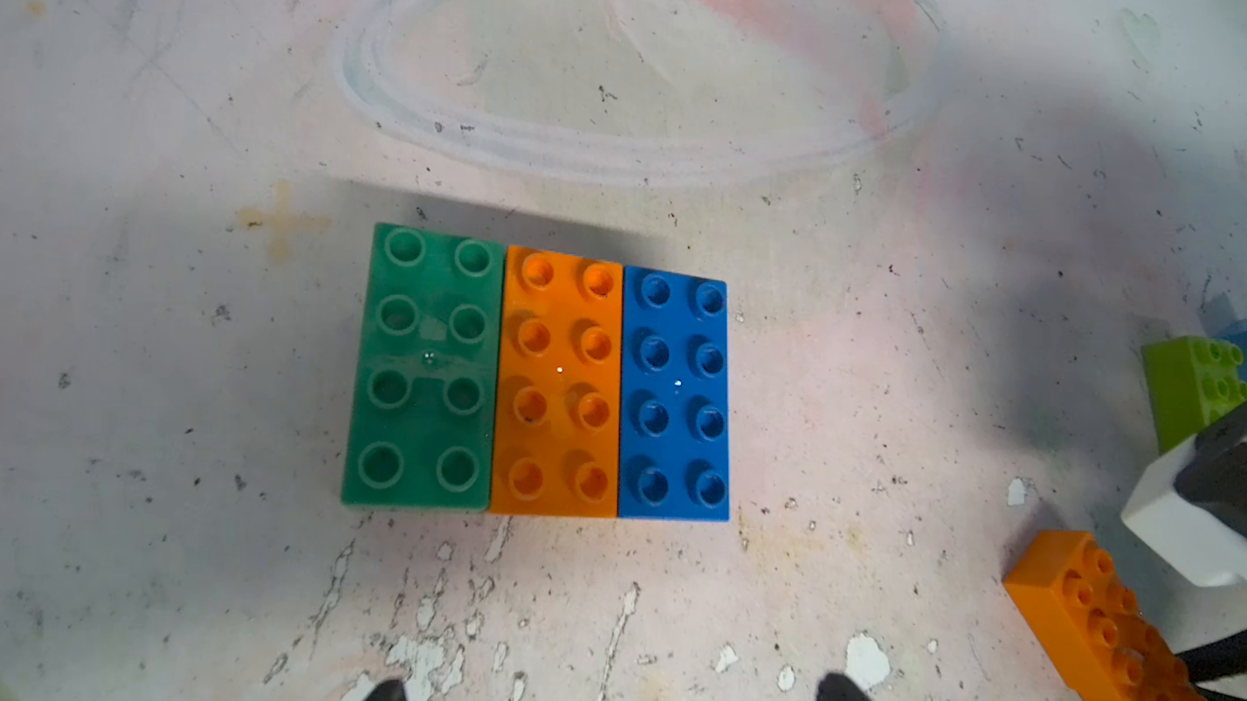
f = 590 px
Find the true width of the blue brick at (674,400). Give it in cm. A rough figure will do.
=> 3 cm
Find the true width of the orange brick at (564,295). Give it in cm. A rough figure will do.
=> 3 cm
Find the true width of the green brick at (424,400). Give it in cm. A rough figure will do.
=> 3 cm
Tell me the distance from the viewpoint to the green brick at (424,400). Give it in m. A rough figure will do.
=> 0.14 m
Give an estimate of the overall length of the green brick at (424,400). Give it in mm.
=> 63 mm
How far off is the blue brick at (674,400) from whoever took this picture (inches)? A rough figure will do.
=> 6 in
